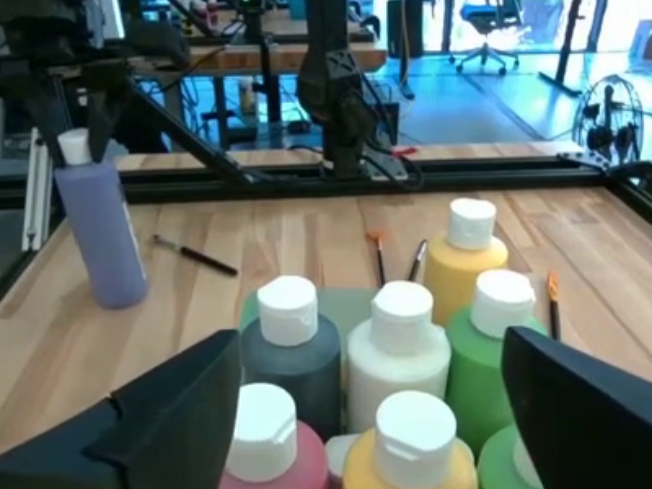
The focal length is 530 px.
<question>In a horizontally flipped copy of this photo, is the lavender-blue bottle at (x=106, y=229) to the left or right of the bottles at (x=370, y=382)? Answer in JSON.</question>
<answer>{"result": "right"}</answer>
<question>If this image were spun half a turn, would the gripper appear left of the lavender-blue bottle at (x=106, y=229)? Answer in JSON.</question>
<answer>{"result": "yes"}</answer>
<question>Does reaching the bottles at (x=370, y=382) with the camera take a longer move than reaching the lavender-blue bottle at (x=106, y=229)? Answer in JSON.</question>
<answer>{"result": "no"}</answer>
<question>If a cord tied at the lens exactly reached the lavender-blue bottle at (x=106, y=229), would it be too short for the bottles at (x=370, y=382)? Answer in JSON.</question>
<answer>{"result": "no"}</answer>
